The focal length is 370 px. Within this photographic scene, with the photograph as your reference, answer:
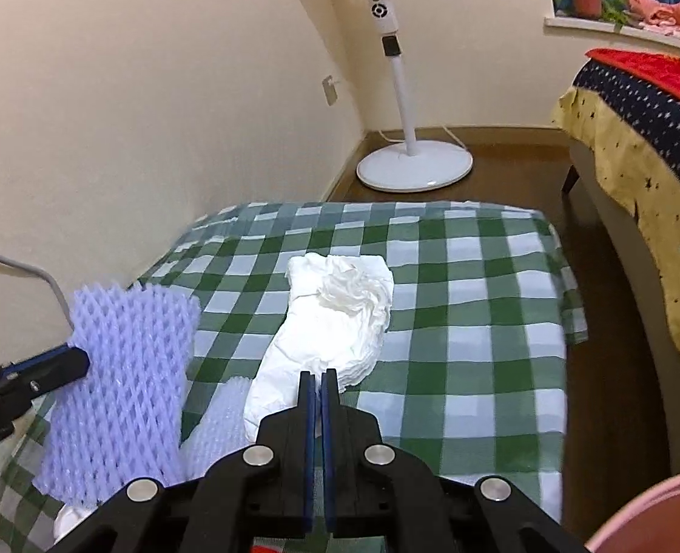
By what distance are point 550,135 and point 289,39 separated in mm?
984

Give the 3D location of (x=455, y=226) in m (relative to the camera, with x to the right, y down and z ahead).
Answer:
(0.116, -0.051, 0.358)

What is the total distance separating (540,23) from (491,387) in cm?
131.0

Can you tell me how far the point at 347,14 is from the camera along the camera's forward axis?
43.11 inches

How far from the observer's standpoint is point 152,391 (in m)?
0.187

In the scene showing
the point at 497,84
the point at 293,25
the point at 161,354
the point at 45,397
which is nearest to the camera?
the point at 161,354

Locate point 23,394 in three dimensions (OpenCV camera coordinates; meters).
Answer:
(-0.143, 0.053, 0.117)

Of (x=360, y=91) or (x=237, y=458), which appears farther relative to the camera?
(x=360, y=91)

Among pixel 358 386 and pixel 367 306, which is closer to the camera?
pixel 367 306

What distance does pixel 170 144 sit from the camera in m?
0.495

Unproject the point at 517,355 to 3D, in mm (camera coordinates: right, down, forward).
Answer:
(125, 53, 235)

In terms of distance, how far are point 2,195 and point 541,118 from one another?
1.502m

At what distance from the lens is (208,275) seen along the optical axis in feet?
1.329

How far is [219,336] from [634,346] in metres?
0.748

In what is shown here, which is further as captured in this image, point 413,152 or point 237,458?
point 413,152

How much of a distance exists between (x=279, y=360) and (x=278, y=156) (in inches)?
29.45

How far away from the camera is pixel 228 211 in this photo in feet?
1.644

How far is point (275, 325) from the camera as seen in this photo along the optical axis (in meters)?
0.327

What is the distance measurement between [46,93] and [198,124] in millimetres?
285

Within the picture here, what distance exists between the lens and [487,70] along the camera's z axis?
3.614ft

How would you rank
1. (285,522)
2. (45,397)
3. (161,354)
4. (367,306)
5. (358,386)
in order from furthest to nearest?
(45,397) > (358,386) > (161,354) > (367,306) > (285,522)

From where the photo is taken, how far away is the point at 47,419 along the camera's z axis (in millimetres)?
259

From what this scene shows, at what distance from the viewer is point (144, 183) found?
451 mm
